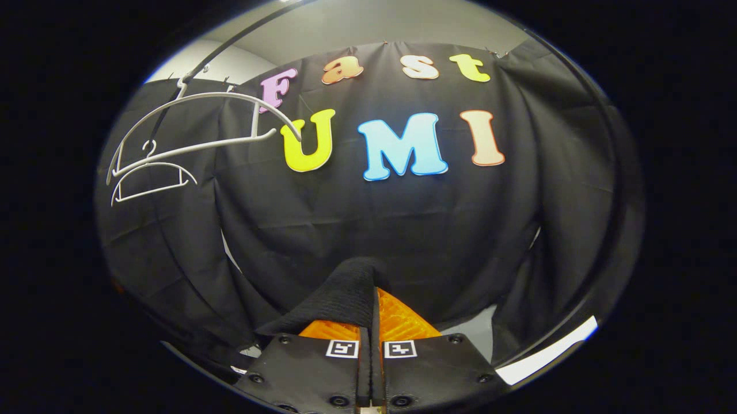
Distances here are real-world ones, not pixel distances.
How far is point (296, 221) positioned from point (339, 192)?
0.813 ft

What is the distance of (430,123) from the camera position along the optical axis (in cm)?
64.5

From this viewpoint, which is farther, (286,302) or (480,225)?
(286,302)

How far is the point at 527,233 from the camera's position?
64.8 centimetres

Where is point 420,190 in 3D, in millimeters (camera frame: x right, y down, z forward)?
(192, -93, 685)

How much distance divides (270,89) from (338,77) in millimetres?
450

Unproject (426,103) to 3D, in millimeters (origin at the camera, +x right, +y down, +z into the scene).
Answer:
(243, -531, 638)

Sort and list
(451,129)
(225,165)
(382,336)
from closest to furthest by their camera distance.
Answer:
(382,336)
(451,129)
(225,165)

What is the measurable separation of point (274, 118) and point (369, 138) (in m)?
0.560

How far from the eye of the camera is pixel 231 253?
2.774 feet

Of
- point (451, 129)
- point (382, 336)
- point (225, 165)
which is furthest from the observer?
point (225, 165)

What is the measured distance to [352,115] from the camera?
2.300 feet

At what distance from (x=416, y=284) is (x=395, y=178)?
21.24 inches

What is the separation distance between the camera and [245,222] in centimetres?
82.2

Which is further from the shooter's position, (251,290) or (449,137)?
(251,290)

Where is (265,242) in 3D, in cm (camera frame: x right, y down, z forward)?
(-53.5, 18.3, 81.4)

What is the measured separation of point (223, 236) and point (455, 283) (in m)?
1.304

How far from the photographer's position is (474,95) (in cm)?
58.6

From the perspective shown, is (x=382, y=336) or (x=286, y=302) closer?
(x=382, y=336)

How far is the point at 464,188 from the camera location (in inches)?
25.96

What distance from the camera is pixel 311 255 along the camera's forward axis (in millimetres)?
779

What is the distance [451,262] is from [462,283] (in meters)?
0.191

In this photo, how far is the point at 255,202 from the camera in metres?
0.800
